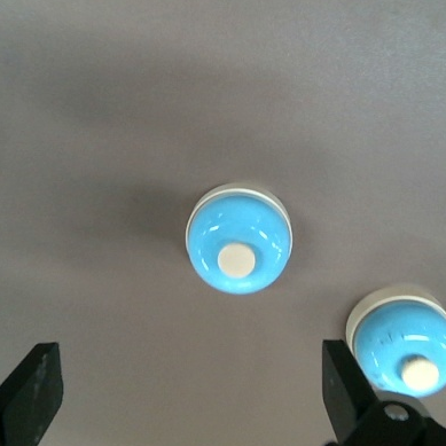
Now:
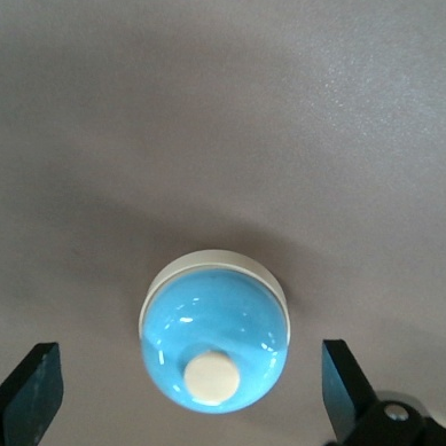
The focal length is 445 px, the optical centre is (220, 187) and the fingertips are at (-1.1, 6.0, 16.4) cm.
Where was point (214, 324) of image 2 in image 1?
[236, 227]
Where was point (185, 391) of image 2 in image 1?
[218, 269]
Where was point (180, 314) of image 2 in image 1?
[211, 224]
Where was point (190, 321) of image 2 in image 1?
[219, 227]
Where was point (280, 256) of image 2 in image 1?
[284, 190]
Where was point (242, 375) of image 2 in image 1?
[258, 259]
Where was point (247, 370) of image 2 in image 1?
[261, 255]
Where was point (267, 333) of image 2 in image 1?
[274, 234]
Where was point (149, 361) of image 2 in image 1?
[194, 258]
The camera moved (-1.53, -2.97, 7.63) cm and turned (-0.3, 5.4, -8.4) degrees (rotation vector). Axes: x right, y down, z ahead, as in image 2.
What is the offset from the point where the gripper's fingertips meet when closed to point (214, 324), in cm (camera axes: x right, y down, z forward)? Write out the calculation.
Match in image 1: (236, 227)
Lens distortion: small
Corrected for the turn = (236, 227) rotated by (0.3, -5.4, 8.4) degrees = (188, 224)
Parallax in y = 224 − 324 = -100 px
Pixels from centre = 224 − 187 = 37 px
Depth = (focal length × move down − pixels from centre × move ahead) ÷ parallax = (445 × (-2.97) − 37 × 7.63) ÷ (-100) = (-1321.65 − 282.31) ÷ (-100) = -1603.96 ÷ (-100) = 16.0 cm
Right of the camera = (x − centre x) × depth ÷ focal length = (214 − 220) × 16.0 ÷ 445 = -0.2 cm
Down from the camera = (y − centre y) × depth ÷ focal length = (324 − 187) × 16.0 ÷ 445 = 4.9 cm
From the fingertips = (right, down, depth) − fingertips = (-0.2, 4.9, 16.0) − (-1.1, 6.0, 16.4) = (0.9, -1.1, -0.4) cm
Would closing now pinch that exact spot? maybe
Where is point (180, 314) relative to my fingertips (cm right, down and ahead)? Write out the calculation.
Match in image 1: (211, 224)
Lens distortion: small
Corrected for the turn = (211, 224) rotated by (0.3, -5.4, 8.4) degrees = (164, 217)
Parallax in y = 217 − 314 = -97 px
Pixels from centre = 217 − 187 = 30 px
Depth = (focal length × move down − pixels from centre × move ahead) ÷ parallax = (445 × (-2.97) − 30 × 7.63) ÷ (-97) = (-1321.65 − 228.9) ÷ (-97) = -1550.55 ÷ (-97) = 16.0 cm
Right of the camera = (x − centre x) × depth ÷ focal length = (180 − 220) × 16.0 ÷ 445 = -1.4 cm
Down from the camera = (y − centre y) × depth ÷ focal length = (314 − 187) × 16.0 ÷ 445 = 4.6 cm
From the fingertips = (right, down, depth) − fingertips = (-1.4, 4.6, 16.0) − (-1.1, 6.0, 16.4) = (-0.3, -1.4, -0.4) cm
Would closing now pinch that exact spot? maybe
